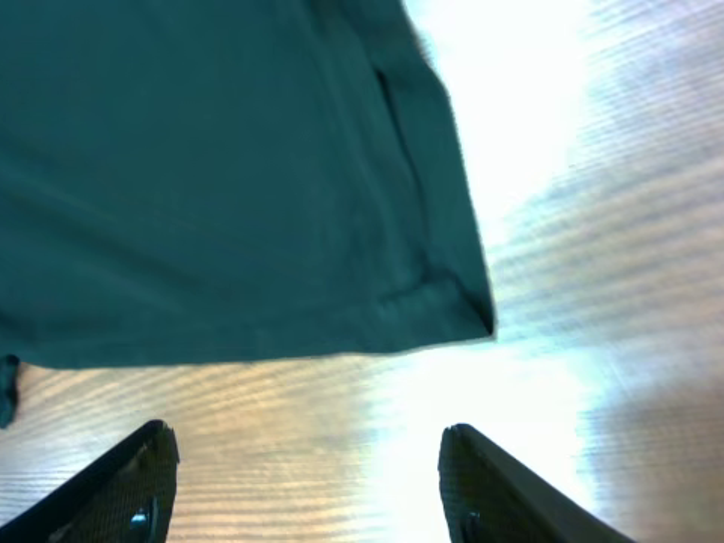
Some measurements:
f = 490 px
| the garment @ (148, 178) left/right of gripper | left |
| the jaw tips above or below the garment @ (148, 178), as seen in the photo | below |
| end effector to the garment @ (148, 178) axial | 24 cm |
